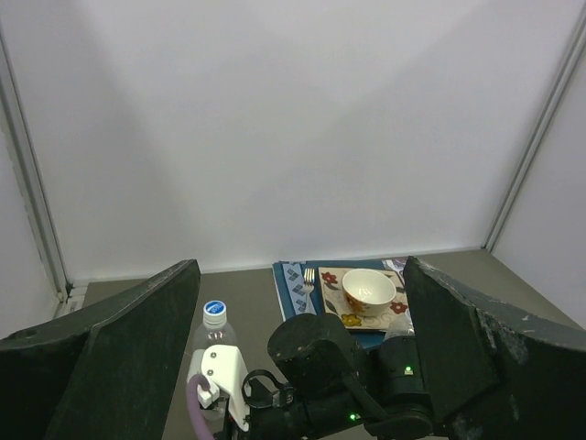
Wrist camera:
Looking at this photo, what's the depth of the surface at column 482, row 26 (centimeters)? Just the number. 78.8
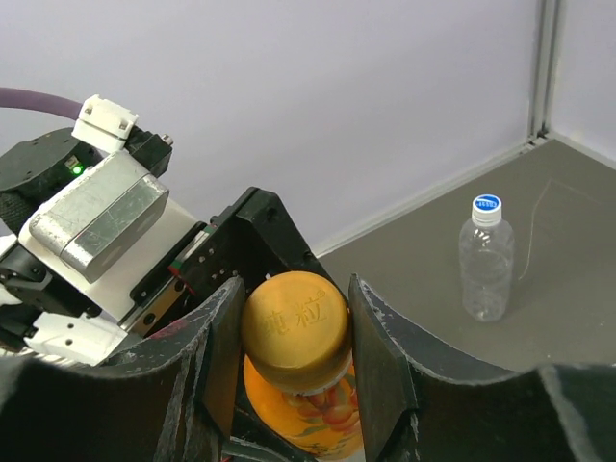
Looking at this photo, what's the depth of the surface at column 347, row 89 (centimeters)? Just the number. 63.6
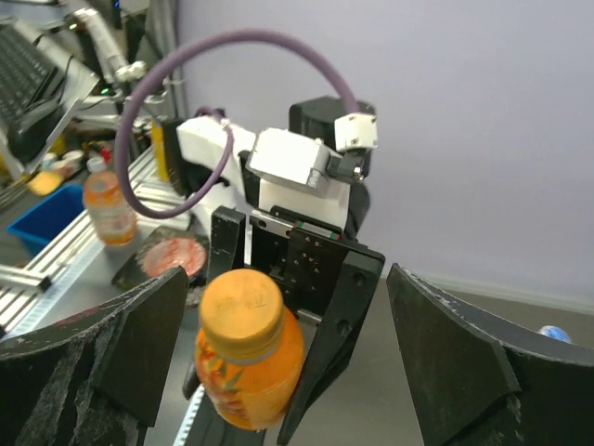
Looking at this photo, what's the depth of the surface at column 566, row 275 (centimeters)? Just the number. 80.4
